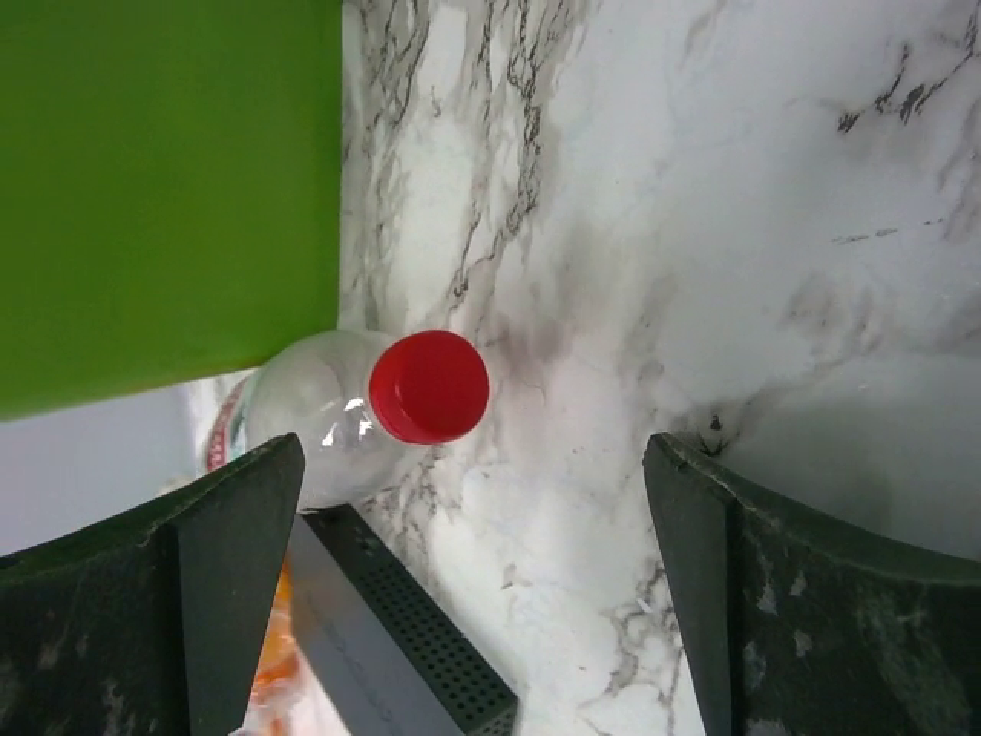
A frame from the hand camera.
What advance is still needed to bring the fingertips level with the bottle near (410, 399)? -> Still 0.6in.
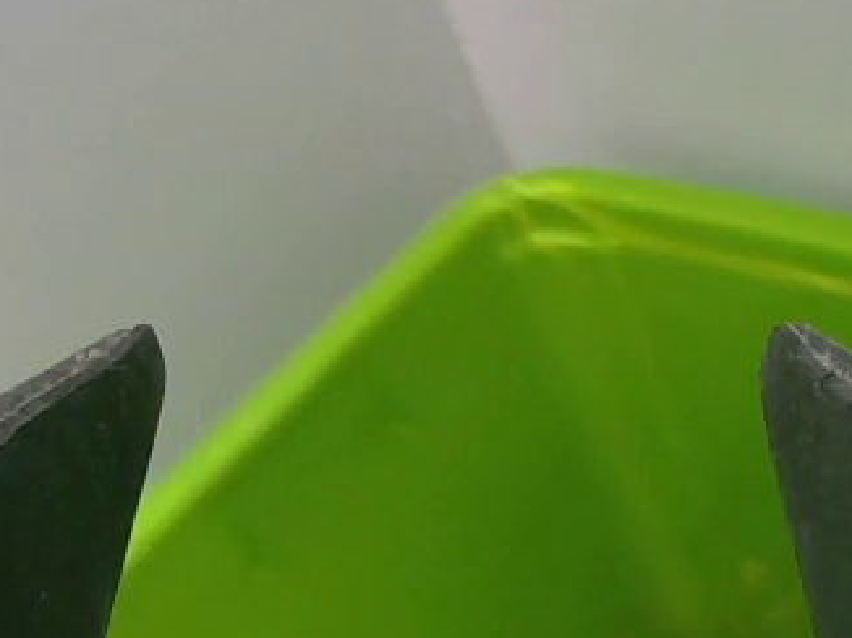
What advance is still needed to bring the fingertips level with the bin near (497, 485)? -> Still 4.7in.
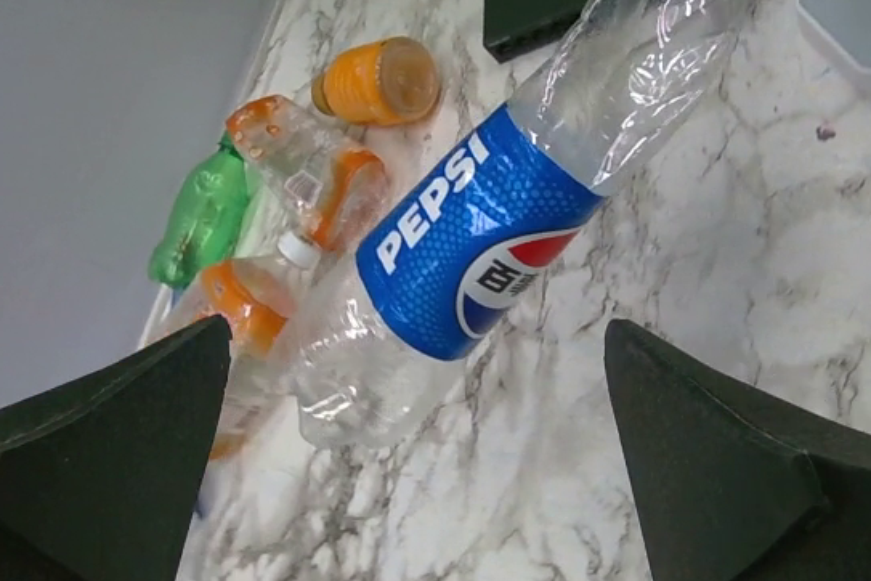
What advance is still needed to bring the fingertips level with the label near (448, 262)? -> Still 1.5in.
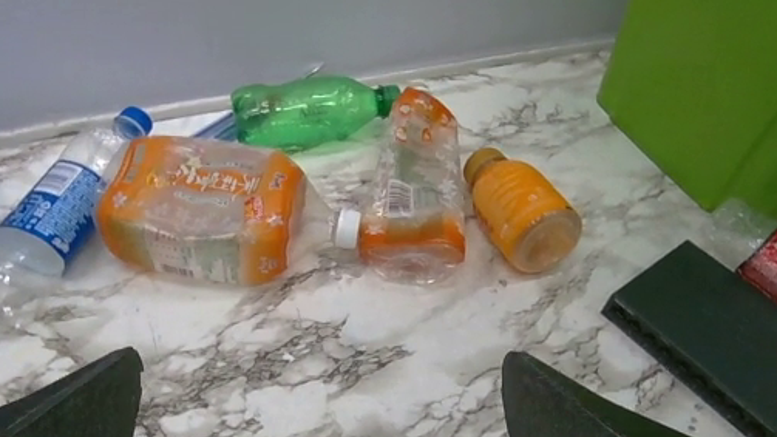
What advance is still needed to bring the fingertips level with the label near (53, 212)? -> Still 10.1in.
